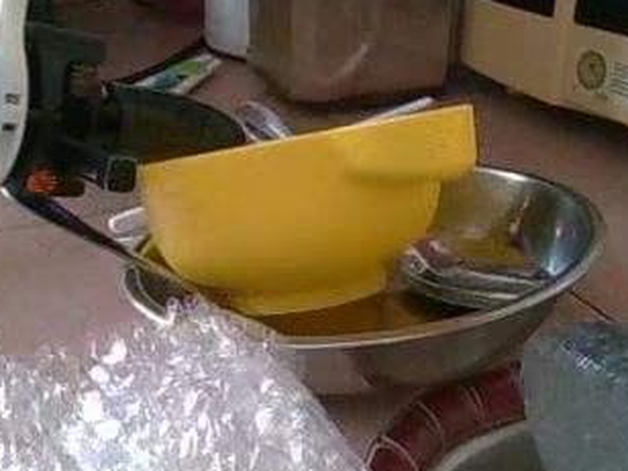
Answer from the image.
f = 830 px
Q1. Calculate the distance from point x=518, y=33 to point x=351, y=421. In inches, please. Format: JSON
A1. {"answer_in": 11.7}

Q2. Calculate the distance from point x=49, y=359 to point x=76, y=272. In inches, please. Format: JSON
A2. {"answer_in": 5.1}

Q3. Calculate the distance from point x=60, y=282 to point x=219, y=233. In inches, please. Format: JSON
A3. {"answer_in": 4.1}

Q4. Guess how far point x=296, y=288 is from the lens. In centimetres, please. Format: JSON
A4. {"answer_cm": 29.6}

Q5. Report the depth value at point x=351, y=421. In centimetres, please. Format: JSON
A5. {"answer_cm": 26.8}

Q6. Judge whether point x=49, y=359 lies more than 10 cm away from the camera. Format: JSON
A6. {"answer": true}

